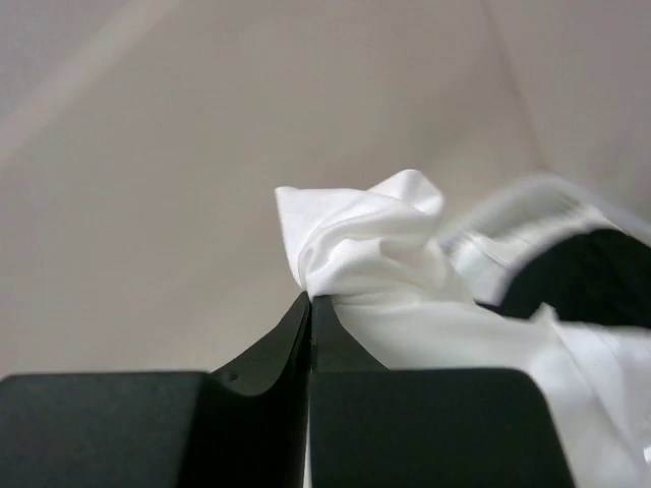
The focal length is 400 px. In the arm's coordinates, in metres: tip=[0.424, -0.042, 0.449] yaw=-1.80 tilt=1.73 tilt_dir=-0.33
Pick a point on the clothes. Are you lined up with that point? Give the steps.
Clothes: at (366, 244)
Going straight down, the gripper lands at: (313, 299)
Gap right in the picture ≈ 0.027 m
Gap up in the picture ≈ 0.005 m
Picture right, in the arm's axes = (cos(yaw), sin(yaw)) = (cos(-1.80), sin(-1.80)) = (-0.227, -0.974)
Picture up, in the arm's axes = (-sin(yaw), cos(yaw)) = (0.974, -0.227)
Move = gap right · picture right + gap up · picture up = 0.027 · (-0.227, -0.974) + 0.005 · (0.974, -0.227) = (-0.001, -0.027) m
New position = tip + move = (0.424, -0.042) + (-0.001, -0.027) = (0.423, -0.069) m
Distance to move = √((-0.001)² + (-0.027)²) = 0.027 m
Lined up (within 0.02 m)? 0.027 ≥ 0.02, so no
